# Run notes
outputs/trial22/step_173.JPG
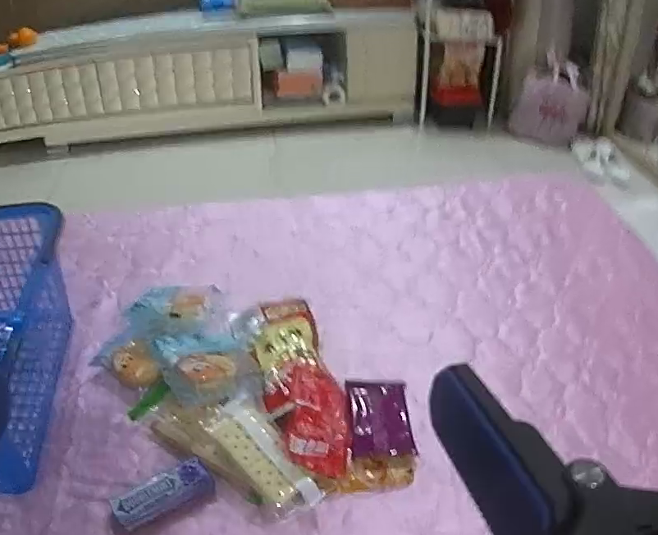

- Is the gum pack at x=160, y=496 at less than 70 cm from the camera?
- yes
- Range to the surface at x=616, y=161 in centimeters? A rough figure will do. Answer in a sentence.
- The range from the camera to the surface at x=616, y=161 is 162 cm.
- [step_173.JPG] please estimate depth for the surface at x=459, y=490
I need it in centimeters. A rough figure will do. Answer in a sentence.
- The z-distance from the camera to the surface at x=459, y=490 is 35 cm.
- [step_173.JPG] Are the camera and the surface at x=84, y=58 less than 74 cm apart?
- no
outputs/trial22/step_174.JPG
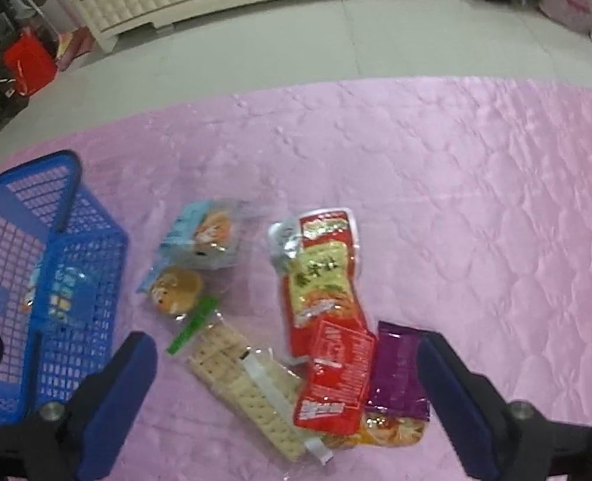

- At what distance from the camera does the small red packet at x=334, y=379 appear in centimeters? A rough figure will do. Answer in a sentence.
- The small red packet at x=334, y=379 appears at a camera distance of 25 cm.
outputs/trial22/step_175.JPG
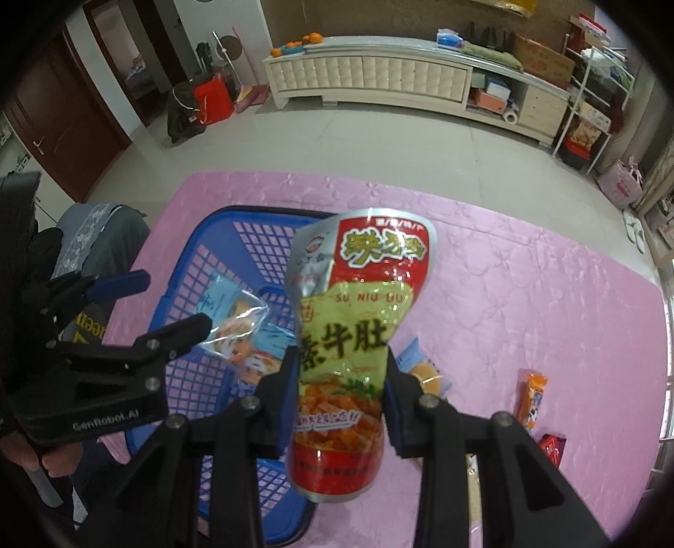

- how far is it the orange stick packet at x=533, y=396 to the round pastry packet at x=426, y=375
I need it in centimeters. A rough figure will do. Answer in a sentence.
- The estimated distance from the round pastry packet at x=426, y=375 to the orange stick packet at x=533, y=396 is 14 cm.
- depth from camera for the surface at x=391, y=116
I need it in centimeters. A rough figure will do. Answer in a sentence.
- The distance between the lens and the surface at x=391, y=116 is 112 cm.
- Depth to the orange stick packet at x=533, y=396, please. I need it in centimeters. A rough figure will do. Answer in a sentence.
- The depth of the orange stick packet at x=533, y=396 is 21 cm.
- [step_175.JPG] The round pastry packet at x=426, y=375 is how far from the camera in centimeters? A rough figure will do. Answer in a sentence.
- The round pastry packet at x=426, y=375 is at a depth of 23 cm.
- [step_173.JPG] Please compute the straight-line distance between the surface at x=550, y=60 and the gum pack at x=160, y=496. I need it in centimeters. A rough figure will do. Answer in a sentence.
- The distance of the surface at x=550, y=60 from the gum pack at x=160, y=496 is about 188 cm.
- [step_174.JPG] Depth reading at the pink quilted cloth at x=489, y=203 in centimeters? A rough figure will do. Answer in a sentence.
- The depth of the pink quilted cloth at x=489, y=203 is 31 cm.
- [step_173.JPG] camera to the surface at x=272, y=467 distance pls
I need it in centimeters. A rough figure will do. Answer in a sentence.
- The surface at x=272, y=467 appears at a camera distance of 33 cm.
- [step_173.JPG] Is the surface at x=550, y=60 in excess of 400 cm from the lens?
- no
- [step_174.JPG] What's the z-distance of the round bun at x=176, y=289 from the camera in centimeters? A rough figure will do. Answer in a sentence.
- The round bun at x=176, y=289 has a depth from the camera of 31 cm.
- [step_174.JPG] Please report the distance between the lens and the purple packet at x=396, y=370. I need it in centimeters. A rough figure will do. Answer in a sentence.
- The distance between the lens and the purple packet at x=396, y=370 is 26 cm.
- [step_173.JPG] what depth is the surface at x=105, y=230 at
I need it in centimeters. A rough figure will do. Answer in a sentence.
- The distance from the camera to the surface at x=105, y=230 is 57 cm.
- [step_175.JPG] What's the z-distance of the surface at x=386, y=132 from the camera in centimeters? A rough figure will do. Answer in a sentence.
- The image puts the surface at x=386, y=132 at a depth of 107 cm.
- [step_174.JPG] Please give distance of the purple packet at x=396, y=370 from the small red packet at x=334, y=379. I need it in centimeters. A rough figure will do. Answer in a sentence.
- A string stretched from the purple packet at x=396, y=370 to the small red packet at x=334, y=379 would measure 5 cm.
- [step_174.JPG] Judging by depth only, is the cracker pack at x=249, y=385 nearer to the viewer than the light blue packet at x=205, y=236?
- yes
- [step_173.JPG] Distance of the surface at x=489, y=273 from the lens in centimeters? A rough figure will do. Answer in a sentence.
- Along the camera's viewing axis, the surface at x=489, y=273 is 54 cm out.
